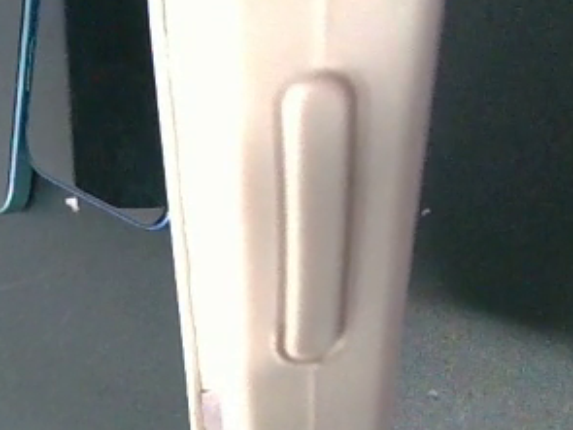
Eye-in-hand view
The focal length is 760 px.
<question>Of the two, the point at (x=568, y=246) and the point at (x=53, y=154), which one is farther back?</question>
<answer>Probably the point at (x=53, y=154).</answer>
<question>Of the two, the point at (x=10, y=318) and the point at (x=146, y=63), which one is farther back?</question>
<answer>Probably the point at (x=10, y=318).</answer>
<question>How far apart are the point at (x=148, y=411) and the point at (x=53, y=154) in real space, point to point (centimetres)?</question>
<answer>About 8.1 centimetres, straight-line.</answer>
